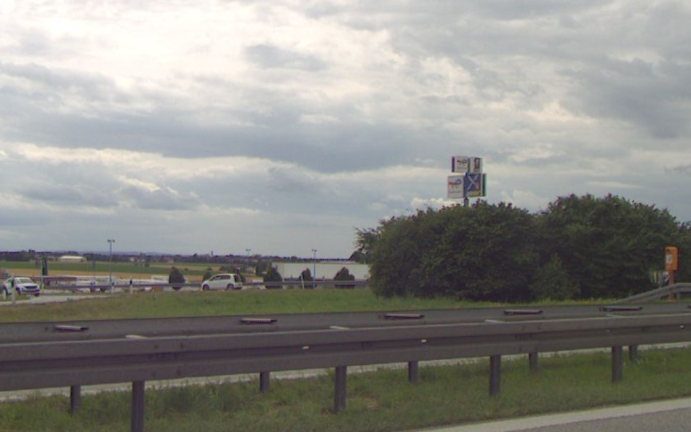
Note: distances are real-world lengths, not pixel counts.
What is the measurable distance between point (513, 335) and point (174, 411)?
3.46m

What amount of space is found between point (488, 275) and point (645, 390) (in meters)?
40.7

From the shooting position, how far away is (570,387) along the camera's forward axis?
915 cm

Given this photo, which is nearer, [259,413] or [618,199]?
[259,413]

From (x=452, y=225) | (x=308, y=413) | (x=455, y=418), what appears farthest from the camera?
(x=452, y=225)

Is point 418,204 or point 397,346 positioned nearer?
point 397,346

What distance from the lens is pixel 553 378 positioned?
981 cm

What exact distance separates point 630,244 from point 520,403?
4495 centimetres

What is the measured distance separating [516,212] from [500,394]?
141ft

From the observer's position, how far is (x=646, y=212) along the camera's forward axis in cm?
5306

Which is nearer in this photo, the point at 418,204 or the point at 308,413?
the point at 308,413

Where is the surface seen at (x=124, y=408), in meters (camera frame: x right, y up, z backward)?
(-1.69, -1.41, -6.50)

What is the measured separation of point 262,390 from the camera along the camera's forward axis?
8073 millimetres

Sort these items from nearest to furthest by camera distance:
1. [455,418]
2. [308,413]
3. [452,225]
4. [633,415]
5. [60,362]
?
[60,362] → [308,413] → [455,418] → [633,415] → [452,225]

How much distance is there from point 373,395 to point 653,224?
4735 centimetres

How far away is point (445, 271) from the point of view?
5093cm

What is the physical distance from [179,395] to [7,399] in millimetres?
1501

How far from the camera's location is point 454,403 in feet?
25.8

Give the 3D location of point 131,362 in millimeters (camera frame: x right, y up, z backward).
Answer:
(-1520, -1005, -6079)

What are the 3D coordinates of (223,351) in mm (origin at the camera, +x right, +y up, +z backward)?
(-945, -997, -6661)

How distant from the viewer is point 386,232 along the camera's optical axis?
53385 millimetres

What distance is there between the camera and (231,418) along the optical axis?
6.79 metres

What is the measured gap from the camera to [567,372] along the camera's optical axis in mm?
10763
